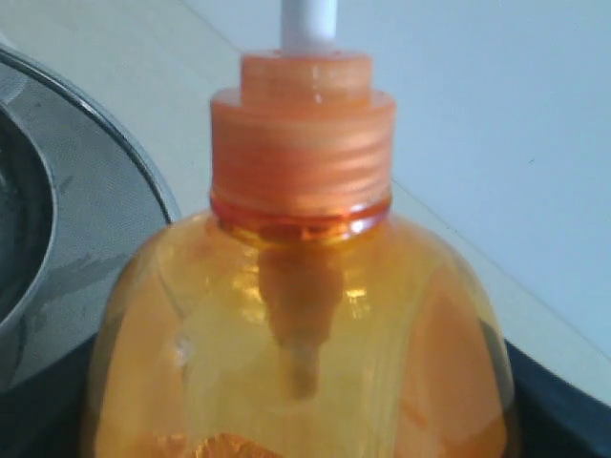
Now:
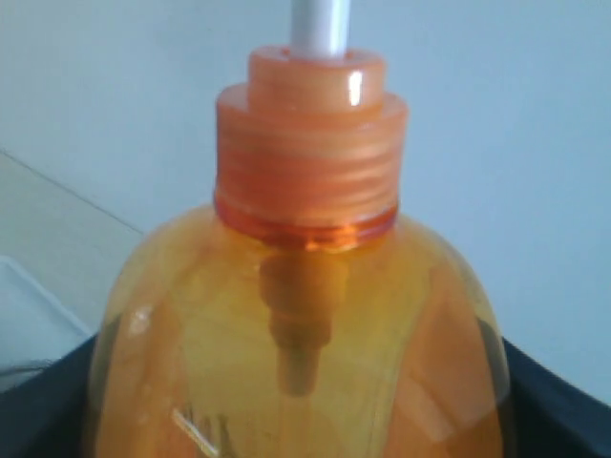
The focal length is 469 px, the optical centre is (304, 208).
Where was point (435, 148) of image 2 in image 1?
out of view
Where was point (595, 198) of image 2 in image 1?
out of view
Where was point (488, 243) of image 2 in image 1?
out of view
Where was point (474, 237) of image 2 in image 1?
out of view
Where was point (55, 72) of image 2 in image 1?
out of view
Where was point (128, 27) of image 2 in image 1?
out of view
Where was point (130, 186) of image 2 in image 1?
out of view
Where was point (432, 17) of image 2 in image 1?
out of view
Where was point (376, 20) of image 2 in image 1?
out of view
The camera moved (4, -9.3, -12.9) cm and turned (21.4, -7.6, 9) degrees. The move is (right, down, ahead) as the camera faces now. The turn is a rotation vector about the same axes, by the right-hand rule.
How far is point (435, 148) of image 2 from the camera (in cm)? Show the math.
Match in image 1: out of view, so can't triangulate
Estimated depth ≈ 39.0 cm
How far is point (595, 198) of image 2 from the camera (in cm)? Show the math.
Match in image 1: out of view, so can't triangulate
Estimated depth ≈ 35.7 cm
